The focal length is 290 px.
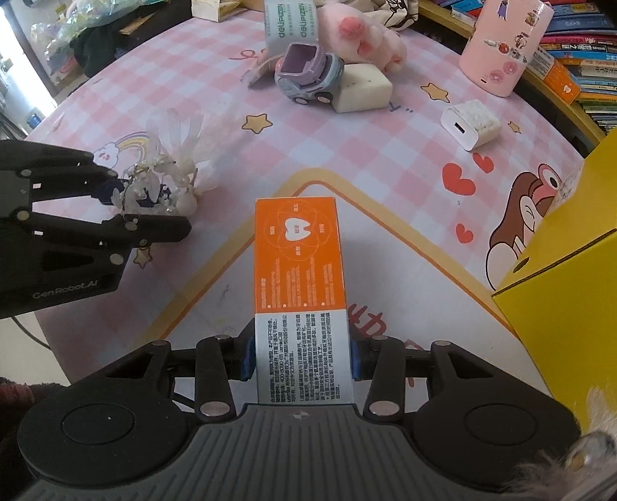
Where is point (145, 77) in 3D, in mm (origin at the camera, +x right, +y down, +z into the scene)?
(-187, -219, 264)

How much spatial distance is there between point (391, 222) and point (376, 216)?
0.01 metres

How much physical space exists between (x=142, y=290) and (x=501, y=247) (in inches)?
10.82

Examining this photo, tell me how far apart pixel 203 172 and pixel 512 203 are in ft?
0.89

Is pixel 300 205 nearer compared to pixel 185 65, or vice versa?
pixel 300 205

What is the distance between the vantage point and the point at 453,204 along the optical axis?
0.674 ft

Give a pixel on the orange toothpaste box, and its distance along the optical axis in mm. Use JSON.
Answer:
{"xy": [299, 270], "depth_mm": 117}

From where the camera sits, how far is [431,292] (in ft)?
0.59

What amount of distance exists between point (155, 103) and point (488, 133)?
0.34 m

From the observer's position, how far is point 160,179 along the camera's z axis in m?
0.16

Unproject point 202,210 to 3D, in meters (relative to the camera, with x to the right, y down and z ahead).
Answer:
(-0.069, -0.034, 0.198)

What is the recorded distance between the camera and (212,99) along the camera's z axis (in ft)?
0.80

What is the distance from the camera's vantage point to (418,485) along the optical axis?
0.03 metres

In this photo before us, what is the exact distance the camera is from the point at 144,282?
0.18 meters

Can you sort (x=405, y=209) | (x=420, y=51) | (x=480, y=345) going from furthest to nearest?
(x=420, y=51)
(x=405, y=209)
(x=480, y=345)

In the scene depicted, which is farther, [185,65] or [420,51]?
[420,51]

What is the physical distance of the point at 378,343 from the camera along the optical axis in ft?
0.31

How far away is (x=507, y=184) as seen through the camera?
0.712 feet
